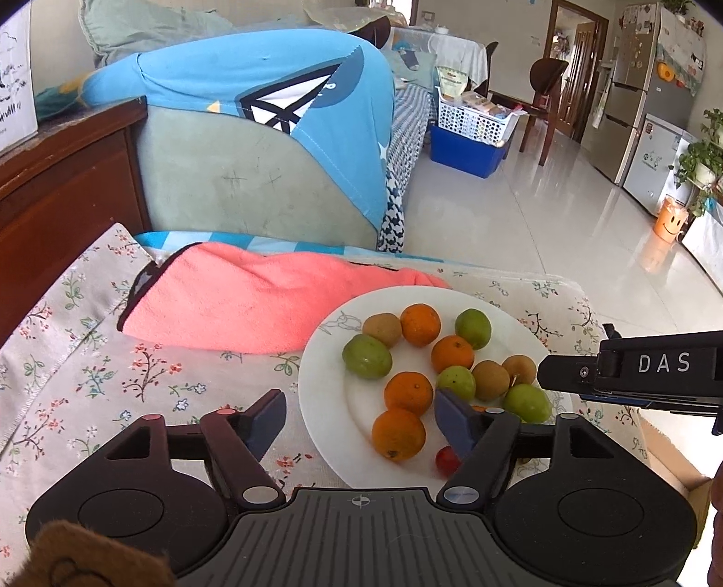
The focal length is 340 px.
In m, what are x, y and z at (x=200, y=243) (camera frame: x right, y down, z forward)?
(-0.162, -0.052, 0.320)

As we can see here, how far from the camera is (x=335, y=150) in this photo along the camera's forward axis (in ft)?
1.074

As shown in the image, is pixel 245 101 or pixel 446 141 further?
pixel 446 141

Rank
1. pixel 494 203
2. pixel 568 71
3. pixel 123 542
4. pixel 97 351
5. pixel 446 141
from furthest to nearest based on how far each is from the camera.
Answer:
pixel 568 71 > pixel 446 141 > pixel 494 203 > pixel 97 351 > pixel 123 542

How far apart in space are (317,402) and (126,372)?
160mm

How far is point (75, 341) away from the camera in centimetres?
23.4

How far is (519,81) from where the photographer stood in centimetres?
330.3

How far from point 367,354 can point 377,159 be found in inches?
8.32

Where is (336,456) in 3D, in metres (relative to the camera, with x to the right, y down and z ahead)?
(-0.015, 0.094, 0.182)

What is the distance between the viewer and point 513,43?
3163 mm

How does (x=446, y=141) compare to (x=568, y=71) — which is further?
(x=568, y=71)

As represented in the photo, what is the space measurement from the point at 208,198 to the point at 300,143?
0.479 feet

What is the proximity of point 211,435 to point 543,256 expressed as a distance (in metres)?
1.218

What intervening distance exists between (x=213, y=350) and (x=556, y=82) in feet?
8.091

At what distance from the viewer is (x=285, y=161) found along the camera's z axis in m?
0.344

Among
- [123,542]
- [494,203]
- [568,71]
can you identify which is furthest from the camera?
[568,71]

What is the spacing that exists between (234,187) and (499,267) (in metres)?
0.840

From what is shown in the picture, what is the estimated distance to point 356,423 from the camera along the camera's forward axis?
0.207m

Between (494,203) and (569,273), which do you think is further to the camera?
(494,203)

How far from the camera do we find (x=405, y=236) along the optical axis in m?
1.066

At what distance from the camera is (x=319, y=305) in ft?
0.907

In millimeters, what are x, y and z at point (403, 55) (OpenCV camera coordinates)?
(219, -1249, 1476)

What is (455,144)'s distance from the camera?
5.140 feet
